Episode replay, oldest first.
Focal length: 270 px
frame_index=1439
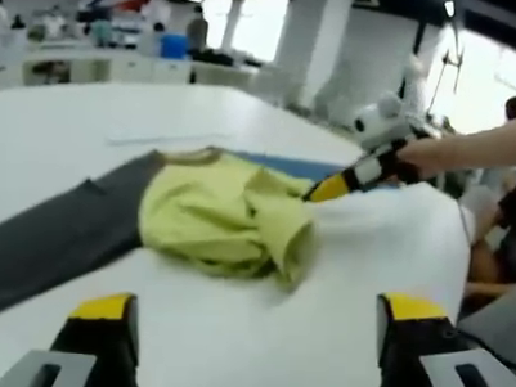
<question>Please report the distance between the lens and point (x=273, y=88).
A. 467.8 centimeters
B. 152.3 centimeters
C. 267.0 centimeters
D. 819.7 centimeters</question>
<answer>C</answer>
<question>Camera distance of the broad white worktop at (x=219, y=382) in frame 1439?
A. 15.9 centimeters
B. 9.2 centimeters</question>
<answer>A</answer>
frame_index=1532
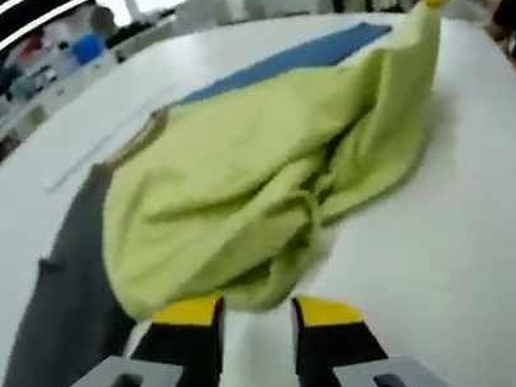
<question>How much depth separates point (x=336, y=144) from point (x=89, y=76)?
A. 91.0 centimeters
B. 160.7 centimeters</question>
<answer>B</answer>
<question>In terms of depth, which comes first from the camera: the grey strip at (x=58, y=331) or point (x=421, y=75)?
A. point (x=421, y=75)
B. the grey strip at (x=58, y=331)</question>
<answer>B</answer>
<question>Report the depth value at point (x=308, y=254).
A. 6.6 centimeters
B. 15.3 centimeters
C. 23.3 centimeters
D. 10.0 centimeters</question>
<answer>B</answer>
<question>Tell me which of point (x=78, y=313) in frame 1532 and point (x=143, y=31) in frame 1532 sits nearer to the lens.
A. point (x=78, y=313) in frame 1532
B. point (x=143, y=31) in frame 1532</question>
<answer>A</answer>
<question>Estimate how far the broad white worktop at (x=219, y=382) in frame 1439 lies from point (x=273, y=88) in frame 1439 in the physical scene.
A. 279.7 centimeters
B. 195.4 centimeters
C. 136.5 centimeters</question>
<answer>A</answer>
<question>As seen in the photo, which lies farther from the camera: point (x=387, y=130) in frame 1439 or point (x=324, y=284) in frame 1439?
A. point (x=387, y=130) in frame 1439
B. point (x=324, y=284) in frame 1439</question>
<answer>A</answer>
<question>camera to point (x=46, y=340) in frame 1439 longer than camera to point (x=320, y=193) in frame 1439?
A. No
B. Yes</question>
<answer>A</answer>
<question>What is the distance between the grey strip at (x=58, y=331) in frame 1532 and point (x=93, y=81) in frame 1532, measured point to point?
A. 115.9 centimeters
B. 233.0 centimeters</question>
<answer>B</answer>
